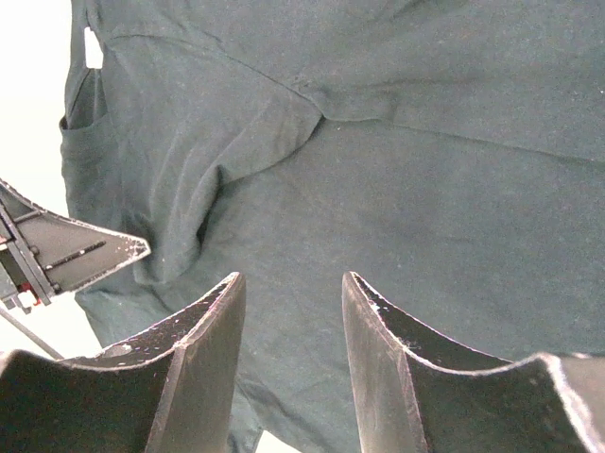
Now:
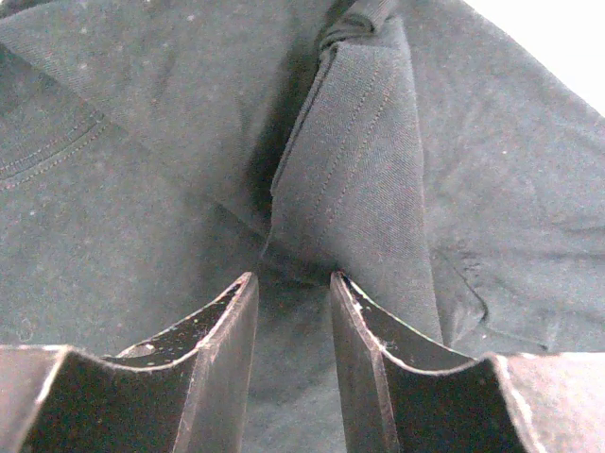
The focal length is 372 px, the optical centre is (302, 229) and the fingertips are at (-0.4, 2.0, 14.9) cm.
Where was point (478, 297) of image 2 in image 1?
[308, 100]
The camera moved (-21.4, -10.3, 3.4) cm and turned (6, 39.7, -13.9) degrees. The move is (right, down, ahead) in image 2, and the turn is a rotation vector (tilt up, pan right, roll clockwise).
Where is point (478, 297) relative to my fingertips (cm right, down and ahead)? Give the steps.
In image 1: (308, 100)
Lens distortion: small
Without the rotation = (308, 100) rotated by (-6, -39.7, 13.9) degrees = (50, 88)
Shift in x = 50 − 478 = -428 px
Pixels from centre = 50 − 302 = -252 px
Depth = (focal length × move right − pixels from centre × move ahead) ÷ shift = (372 × (-21.4) − (-252) × 3.4) ÷ (-428) = (-7960.8 − (-856.8)) ÷ (-428) = -7104 ÷ (-428) = 16.6 cm
Right of the camera ≈ 8.0 cm
Down from the camera ≈ 3.1 cm
From the fingertips = (right, down, depth) − fingertips = (8.0, 3.1, 16.6) − (-0.4, 2.0, 14.9) = (8.4, 1.1, 1.7) cm
Between the fingers? no
